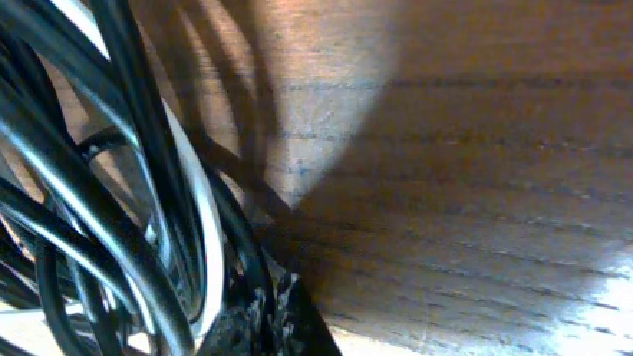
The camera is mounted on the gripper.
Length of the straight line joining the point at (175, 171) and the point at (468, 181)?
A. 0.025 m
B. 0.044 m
B. 0.044 m
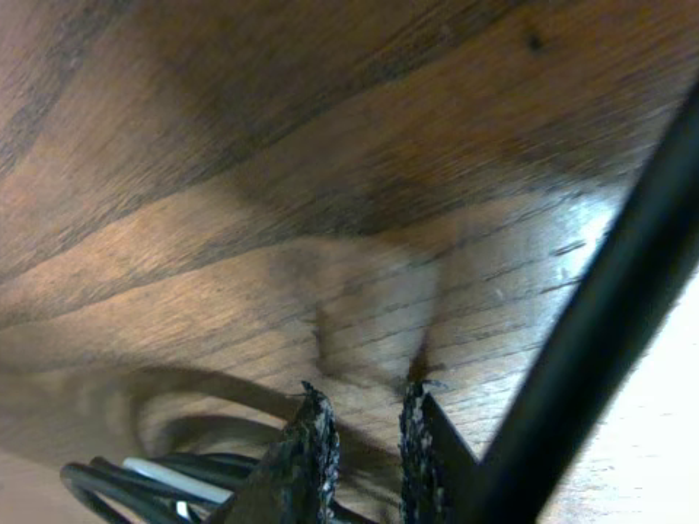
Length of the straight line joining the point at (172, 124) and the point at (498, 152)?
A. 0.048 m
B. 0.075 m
A. 0.048 m
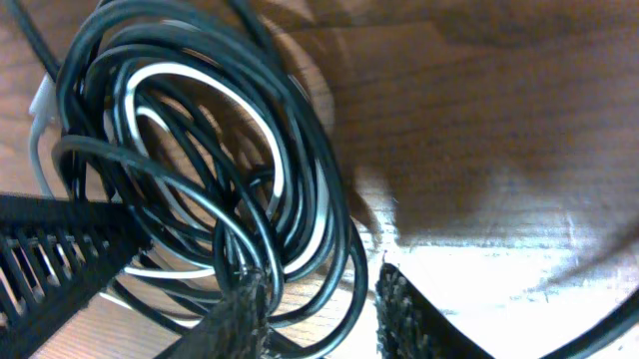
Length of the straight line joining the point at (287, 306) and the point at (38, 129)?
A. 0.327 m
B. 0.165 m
B. 0.165 m
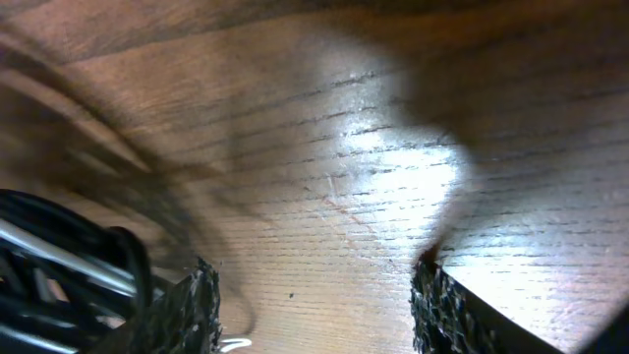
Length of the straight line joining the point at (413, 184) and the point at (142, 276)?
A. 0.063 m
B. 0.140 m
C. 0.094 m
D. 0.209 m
C. 0.094 m
